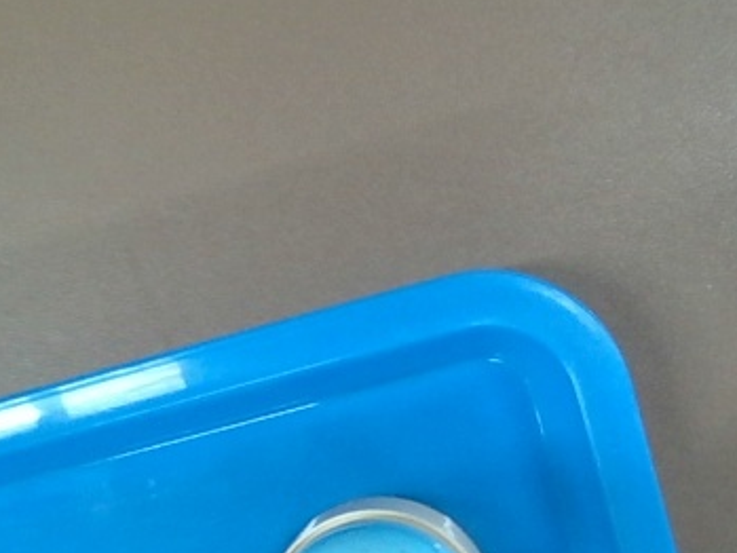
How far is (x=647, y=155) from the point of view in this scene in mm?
224

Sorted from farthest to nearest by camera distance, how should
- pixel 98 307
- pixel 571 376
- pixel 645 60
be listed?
pixel 98 307 → pixel 645 60 → pixel 571 376

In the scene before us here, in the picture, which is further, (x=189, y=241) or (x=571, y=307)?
(x=189, y=241)

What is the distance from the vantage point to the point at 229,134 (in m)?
0.243

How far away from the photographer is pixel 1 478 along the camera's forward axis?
24.1 centimetres

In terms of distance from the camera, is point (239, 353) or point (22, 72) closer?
point (239, 353)

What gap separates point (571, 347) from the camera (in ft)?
0.640

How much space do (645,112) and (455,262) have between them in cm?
6.8

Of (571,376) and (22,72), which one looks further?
(22,72)

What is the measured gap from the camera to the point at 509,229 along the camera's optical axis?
0.230m

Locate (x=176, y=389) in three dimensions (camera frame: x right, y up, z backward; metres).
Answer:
(-0.048, -0.029, -0.211)

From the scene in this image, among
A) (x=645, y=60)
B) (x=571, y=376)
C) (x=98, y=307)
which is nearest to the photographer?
(x=571, y=376)

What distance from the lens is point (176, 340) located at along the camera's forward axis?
24.5cm

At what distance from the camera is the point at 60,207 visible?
0.251 meters

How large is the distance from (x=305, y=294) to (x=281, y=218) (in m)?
0.023

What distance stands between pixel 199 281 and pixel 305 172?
0.145 ft

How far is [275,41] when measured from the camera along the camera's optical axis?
0.793 ft

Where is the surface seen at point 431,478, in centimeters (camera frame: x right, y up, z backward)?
(1.8, -5.7, -22.9)

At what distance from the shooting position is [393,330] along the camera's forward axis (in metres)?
0.202

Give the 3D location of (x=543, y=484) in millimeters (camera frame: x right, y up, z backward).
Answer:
(49, -59, -223)

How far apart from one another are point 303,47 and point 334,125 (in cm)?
2.4

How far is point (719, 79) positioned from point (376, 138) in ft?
0.318

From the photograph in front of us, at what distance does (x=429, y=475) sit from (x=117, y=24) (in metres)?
0.159
